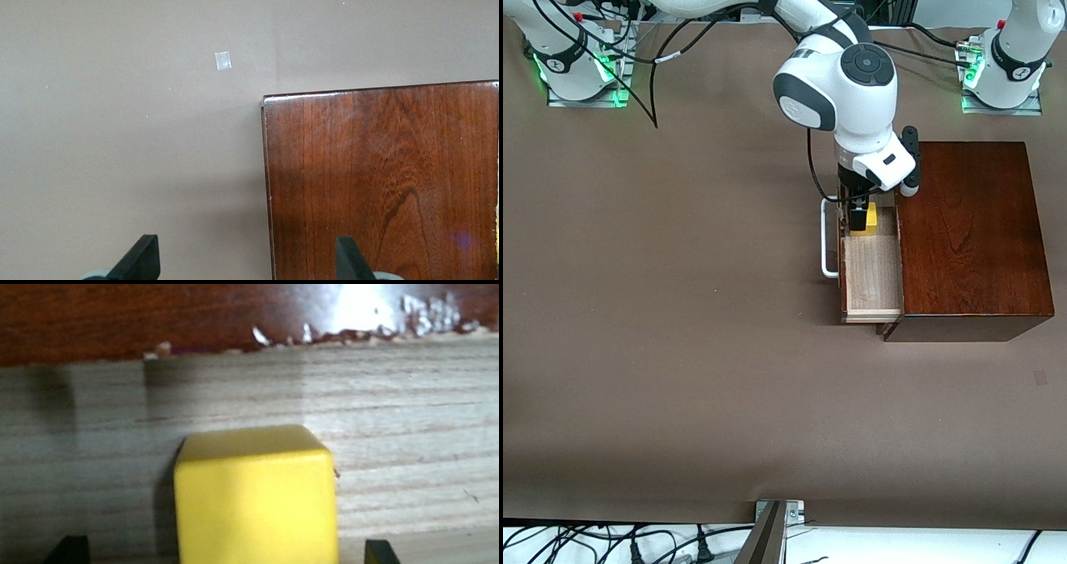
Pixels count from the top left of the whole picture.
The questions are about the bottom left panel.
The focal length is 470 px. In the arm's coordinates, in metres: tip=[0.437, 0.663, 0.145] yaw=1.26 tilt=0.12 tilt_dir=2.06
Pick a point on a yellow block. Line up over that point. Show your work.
Yellow block: at (256, 515)
Going straight down, the gripper lands at: (231, 551)
Error right in the picture ~ 0.007 m
Error up in the picture ~ 0.017 m
Picture right, in the arm's axes = (cos(yaw), sin(yaw)) = (cos(1.26), sin(1.26)) = (0.306, 0.952)
Picture up, in the arm's axes = (-sin(yaw), cos(yaw)) = (-0.952, 0.306)
Move = error right * picture right + error up * picture up = 0.007 * (0.306, 0.952) + 0.017 * (-0.952, 0.306) = (-0.014, 0.012) m
Goal = tip + move = (0.437, 0.663) + (-0.014, 0.012) = (0.423, 0.675) m
Length of the move = sqrt((-0.014)**2 + 0.012**2) = 0.018 m
Lined up already (within 0.02 m)? 0.018 < 0.02, so yes
